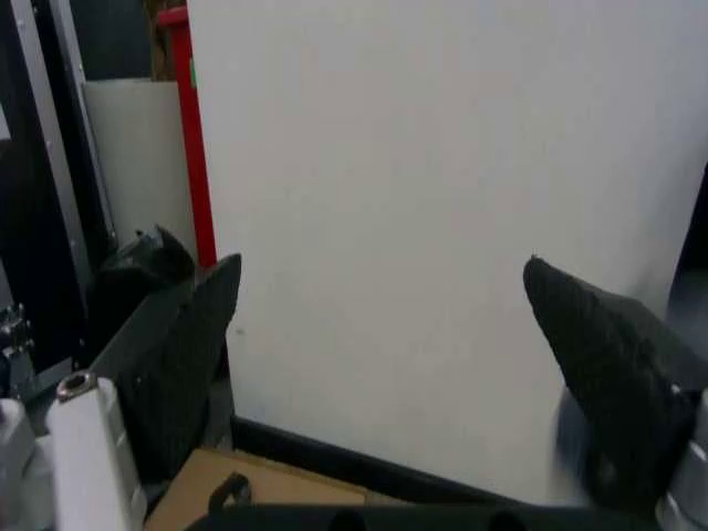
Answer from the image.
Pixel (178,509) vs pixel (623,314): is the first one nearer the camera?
no

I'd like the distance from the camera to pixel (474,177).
424 mm

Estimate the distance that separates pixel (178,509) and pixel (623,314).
584 mm

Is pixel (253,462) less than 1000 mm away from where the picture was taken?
yes

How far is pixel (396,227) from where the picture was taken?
470 mm

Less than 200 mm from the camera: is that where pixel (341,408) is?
no

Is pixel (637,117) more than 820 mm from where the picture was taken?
no

